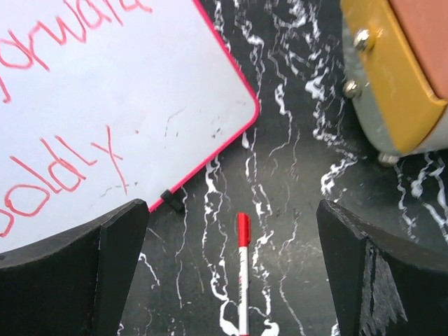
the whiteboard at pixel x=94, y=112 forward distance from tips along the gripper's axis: 16.9 cm
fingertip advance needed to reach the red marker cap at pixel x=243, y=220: 11.0 cm
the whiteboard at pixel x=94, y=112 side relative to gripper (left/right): left
